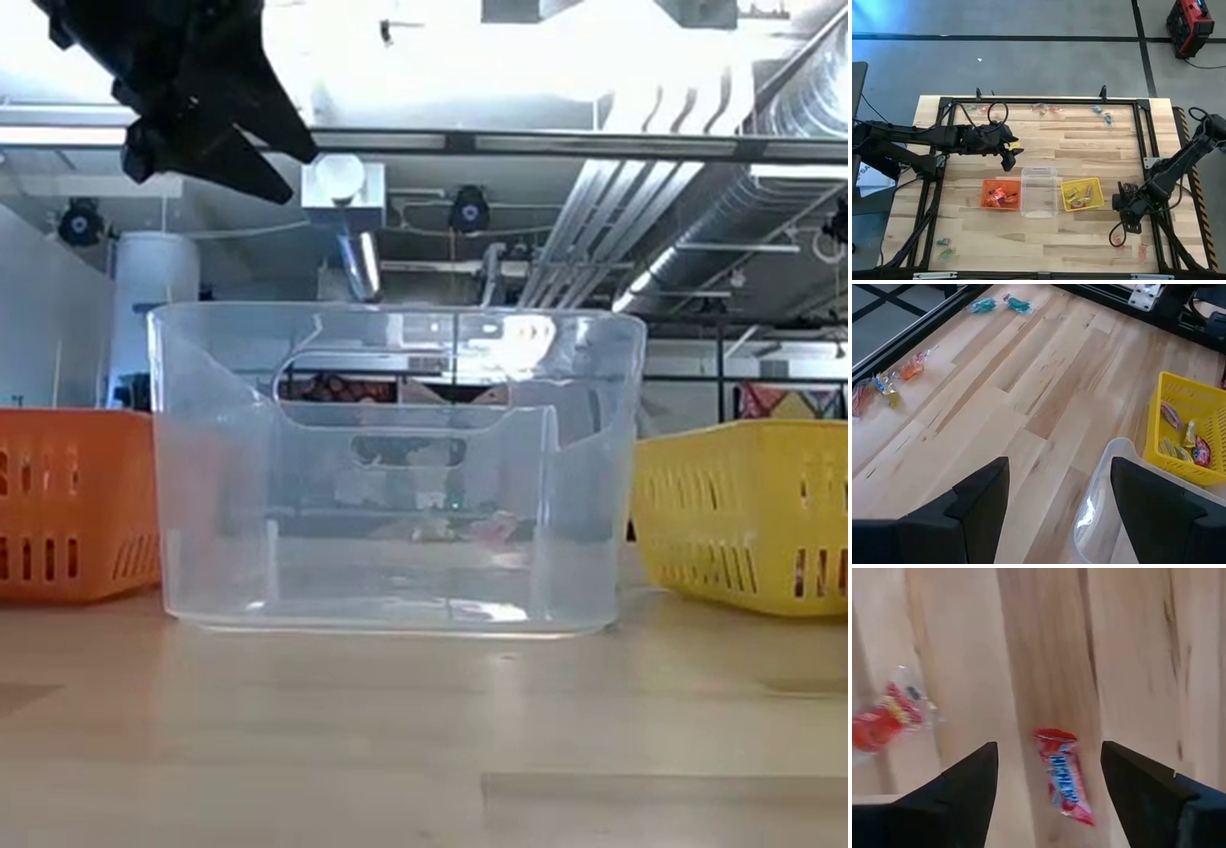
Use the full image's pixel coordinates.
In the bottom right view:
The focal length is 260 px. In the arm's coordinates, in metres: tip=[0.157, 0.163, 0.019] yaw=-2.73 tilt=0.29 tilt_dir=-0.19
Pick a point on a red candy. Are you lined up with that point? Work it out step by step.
Red candy: pixel (1064, 775)
Spot straight below the gripper: (1063, 733)
Gap right in the image ≈ 0.001 m
Gap up in the image ≈ -0.025 m
Image right, in the arm's axes = (cos(yaw), sin(yaw)) = (cos(-2.73), sin(-2.73)) = (-0.916, -0.400)
Image up, in the arm's axes = (-sin(yaw), cos(yaw)) = (0.400, -0.916)
Move = gap right × image right + gap up × image up = 0.001 × (-0.916, -0.400) + (-0.025) × (0.400, -0.916) = (-0.011, 0.023) m
New position = tip + move = (0.157, 0.163) + (-0.011, 0.023) = (0.146, 0.186) m
Length of the move = √((-0.011)² + 0.023²) = 0.025 m
Lined up (within 0.02 m)? 0.025 ≥ 0.02, so no
